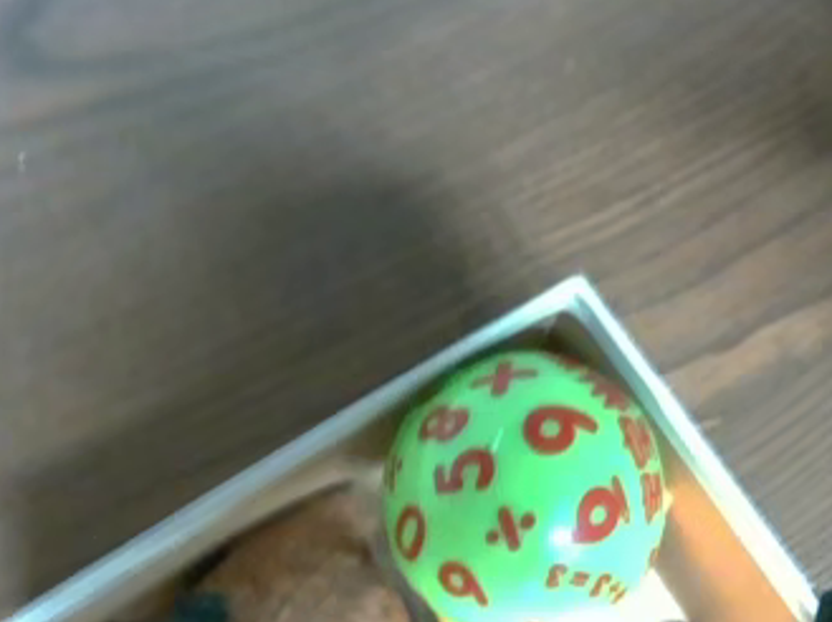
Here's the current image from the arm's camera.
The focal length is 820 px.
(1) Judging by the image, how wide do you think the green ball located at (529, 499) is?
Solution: 61 mm
